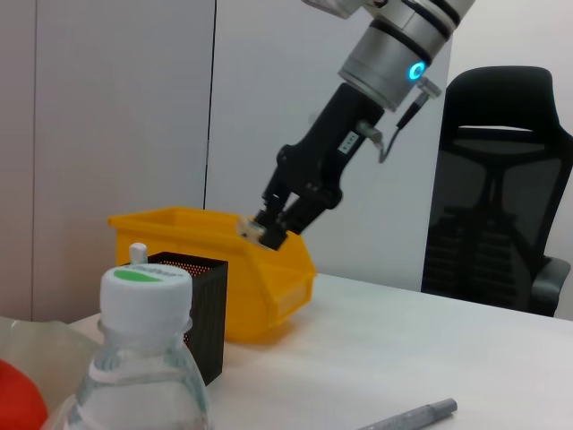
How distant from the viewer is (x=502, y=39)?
1.814m

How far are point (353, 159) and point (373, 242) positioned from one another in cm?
14.2

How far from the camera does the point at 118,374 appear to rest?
190 mm

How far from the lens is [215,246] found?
22.75 inches

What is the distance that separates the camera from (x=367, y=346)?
2.028ft

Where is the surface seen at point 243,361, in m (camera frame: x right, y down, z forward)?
(-0.037, 0.146, 0.552)

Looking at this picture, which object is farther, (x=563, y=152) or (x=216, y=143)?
(x=563, y=152)

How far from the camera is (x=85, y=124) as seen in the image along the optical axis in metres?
0.668

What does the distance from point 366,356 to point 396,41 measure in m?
0.333

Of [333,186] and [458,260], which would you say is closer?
[333,186]

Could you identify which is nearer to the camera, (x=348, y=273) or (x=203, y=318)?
(x=203, y=318)

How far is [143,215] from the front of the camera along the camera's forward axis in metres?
0.670

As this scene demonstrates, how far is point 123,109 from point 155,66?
0.311ft

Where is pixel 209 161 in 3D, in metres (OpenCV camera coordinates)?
(-0.125, -0.099, 0.966)

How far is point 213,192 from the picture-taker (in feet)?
3.193

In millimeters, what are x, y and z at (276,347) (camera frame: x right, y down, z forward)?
(-4, 142, 596)

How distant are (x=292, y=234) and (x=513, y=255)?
3.837 ft

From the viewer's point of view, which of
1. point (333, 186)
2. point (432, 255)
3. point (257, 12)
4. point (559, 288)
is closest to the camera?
point (333, 186)

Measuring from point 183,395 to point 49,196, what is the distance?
499 millimetres

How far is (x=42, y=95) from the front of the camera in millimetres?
601

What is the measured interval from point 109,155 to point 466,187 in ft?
4.404

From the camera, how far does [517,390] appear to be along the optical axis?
535 mm

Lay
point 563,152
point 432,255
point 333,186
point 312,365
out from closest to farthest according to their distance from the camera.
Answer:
1. point 333,186
2. point 312,365
3. point 563,152
4. point 432,255
